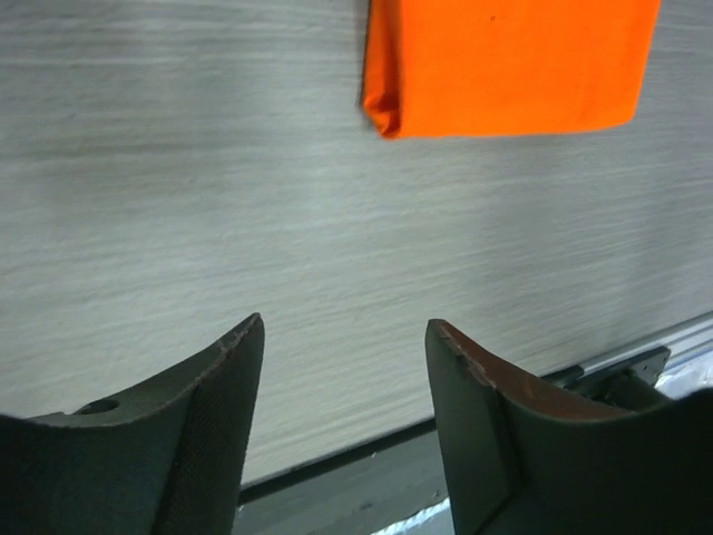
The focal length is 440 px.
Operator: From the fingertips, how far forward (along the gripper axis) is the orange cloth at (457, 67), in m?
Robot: Roughly 0.132 metres ahead of the tips.
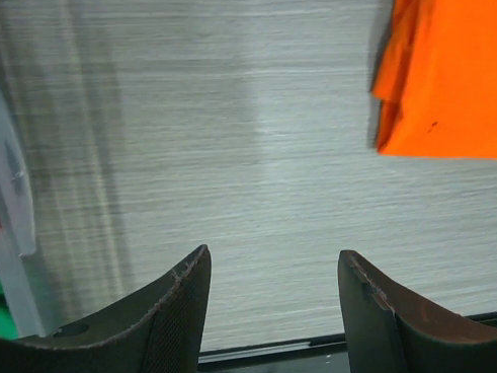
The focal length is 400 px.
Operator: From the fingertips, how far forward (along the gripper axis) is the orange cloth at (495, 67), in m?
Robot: Roughly 0.174 metres ahead of the tips.
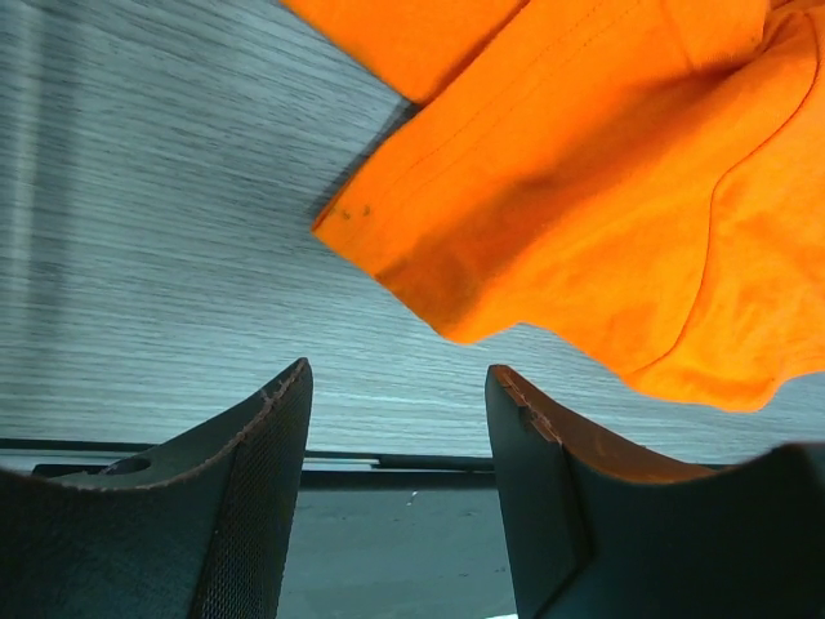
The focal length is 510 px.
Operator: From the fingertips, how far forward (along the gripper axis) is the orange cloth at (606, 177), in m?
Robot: Roughly 0.075 metres ahead of the tips.
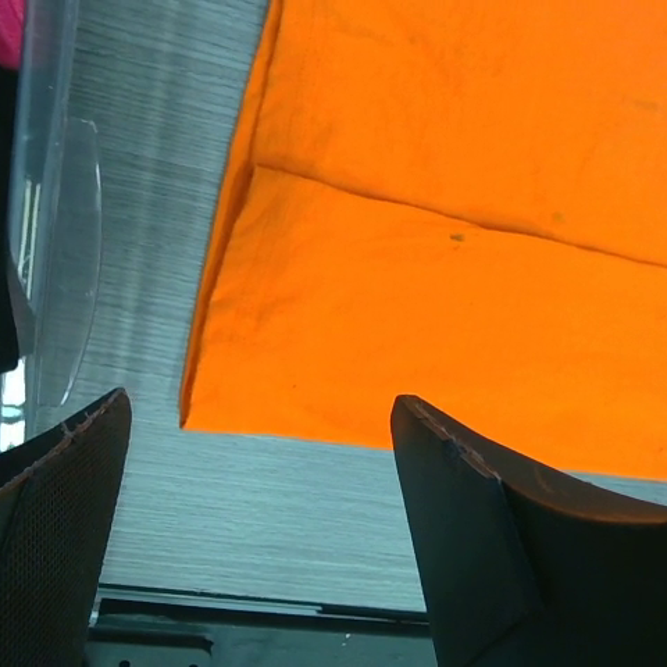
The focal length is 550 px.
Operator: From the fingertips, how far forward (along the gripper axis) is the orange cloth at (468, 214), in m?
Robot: Roughly 0.137 metres ahead of the tips.
